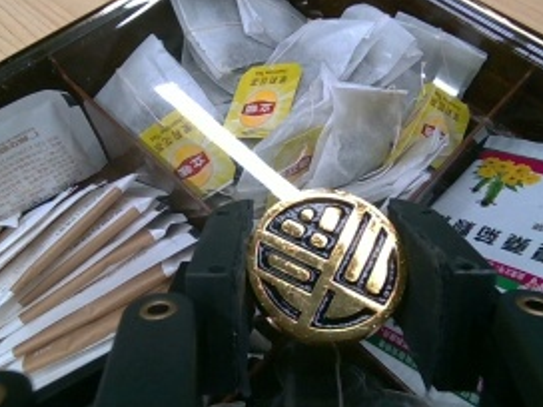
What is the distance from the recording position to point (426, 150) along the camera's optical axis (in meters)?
0.14

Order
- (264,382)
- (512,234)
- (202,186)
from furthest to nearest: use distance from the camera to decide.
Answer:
(202,186) > (512,234) > (264,382)

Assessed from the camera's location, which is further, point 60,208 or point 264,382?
point 60,208

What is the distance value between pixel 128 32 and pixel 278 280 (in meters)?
0.13

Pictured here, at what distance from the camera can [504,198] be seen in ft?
0.48

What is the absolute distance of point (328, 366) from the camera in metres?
0.11

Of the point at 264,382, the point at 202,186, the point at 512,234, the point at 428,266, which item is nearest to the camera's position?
the point at 428,266

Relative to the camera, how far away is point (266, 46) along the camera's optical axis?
180mm

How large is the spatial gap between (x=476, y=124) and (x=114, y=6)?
144 millimetres

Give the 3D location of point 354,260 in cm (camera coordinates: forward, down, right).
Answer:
(7.7, 1.0, 1.5)

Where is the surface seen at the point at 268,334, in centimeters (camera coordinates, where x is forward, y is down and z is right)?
(9.4, 2.8, -0.1)

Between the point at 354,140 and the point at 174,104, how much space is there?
67mm

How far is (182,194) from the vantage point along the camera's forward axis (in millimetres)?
136

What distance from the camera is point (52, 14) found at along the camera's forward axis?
0.25 m

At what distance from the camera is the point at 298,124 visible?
0.14 metres

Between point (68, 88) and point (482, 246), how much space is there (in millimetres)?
152

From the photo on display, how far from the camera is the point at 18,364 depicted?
11.4 cm

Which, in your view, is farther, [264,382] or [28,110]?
[28,110]

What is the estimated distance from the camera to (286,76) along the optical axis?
6.28 inches

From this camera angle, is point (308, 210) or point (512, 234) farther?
point (512, 234)

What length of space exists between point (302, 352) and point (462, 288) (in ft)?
0.14

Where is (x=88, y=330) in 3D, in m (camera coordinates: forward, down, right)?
(0.118, 0.035, -0.050)
